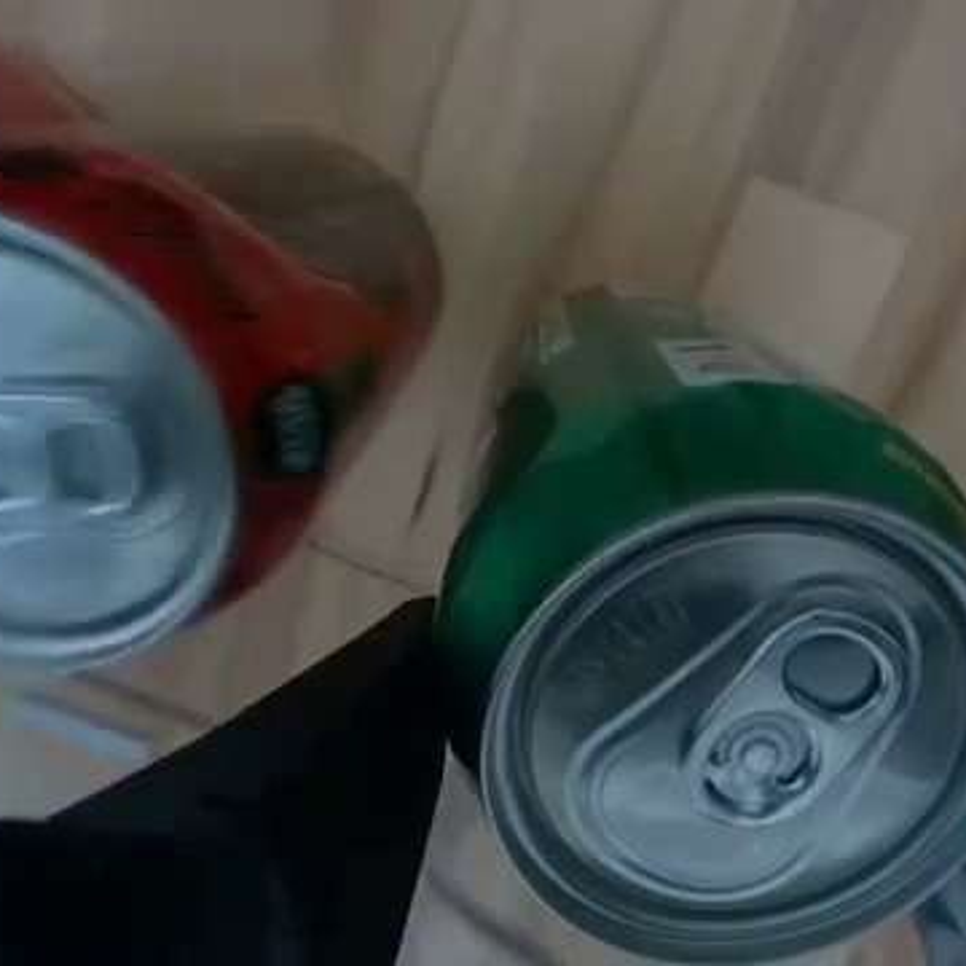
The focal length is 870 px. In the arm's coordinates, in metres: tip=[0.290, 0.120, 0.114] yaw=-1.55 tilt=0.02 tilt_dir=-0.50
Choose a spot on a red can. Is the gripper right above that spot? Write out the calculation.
Red can: at (41, 401)
Where the gripper would land: (690, 642)
Error right in the image ≈ -0.071 m
Error up in the image ≈ 0.032 m
Image right, in the arm's axes = (cos(yaw), sin(yaw)) = (cos(-1.55), sin(-1.55)) = (0.021, -1.000)
Image up, in the arm's axes = (-sin(yaw), cos(yaw)) = (1.000, 0.021)
Move = error right × image right + error up × image up = -0.071 × (0.021, -1.000) + 0.032 × (1.000, 0.021) = (0.031, 0.072) m
Target = tip + move = (0.290, 0.120) + (0.031, 0.072) = (0.321, 0.192) m
Length of the move = √(0.031² + 0.072²) = 0.078 m
Lined up (within 0.02 m)? 0.078 ≥ 0.02, so no
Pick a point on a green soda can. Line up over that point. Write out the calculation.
Green soda can: at (725, 672)
Where the gripper would land: (690, 642)
Error right in the image ≈ 0.001 m
Error up in the image ≈ 0.009 m, after correcting for the viewing angle (in raw pixels, the point is below the landing spot)
Image right, in the arm's axes = (cos(yaw), sin(yaw)) = (cos(-1.55), sin(-1.55)) = (0.021, -1.000)
Image up, in the arm's axes = (-sin(yaw), cos(yaw)) = (1.000, 0.021)
Move = error right × image right + error up × image up = 0.001 × (0.021, -1.000) + 0.009 × (1.000, 0.021) = (0.009, -0.001) m
Target = tip + move = (0.290, 0.120) + (0.009, -0.001) = (0.299, 0.119) m
Length of the move = √(0.009² + (-0.001)²) = 0.009 m
Already lined up (within 0.02 m)? 0.009 < 0.02, so yes
